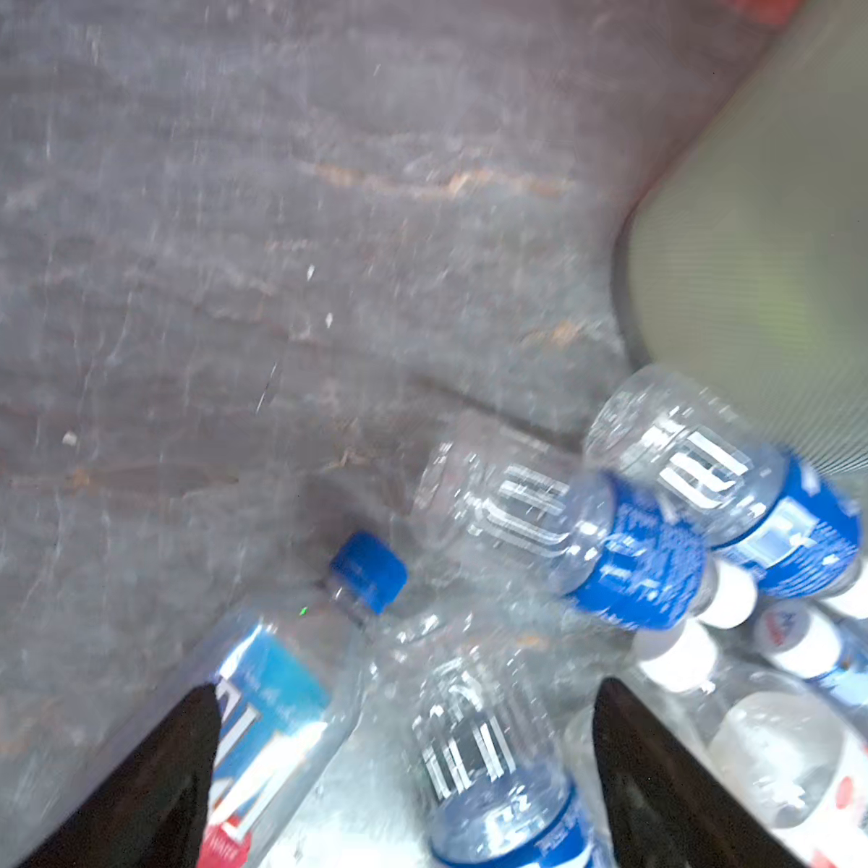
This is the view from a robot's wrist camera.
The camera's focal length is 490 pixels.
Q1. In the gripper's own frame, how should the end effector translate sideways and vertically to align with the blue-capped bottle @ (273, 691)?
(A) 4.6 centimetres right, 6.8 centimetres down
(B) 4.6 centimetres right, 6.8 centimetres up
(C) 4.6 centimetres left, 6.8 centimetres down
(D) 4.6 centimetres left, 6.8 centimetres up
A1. (C) 4.6 centimetres left, 6.8 centimetres down

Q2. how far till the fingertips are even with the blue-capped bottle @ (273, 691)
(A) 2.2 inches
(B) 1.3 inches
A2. (A) 2.2 inches

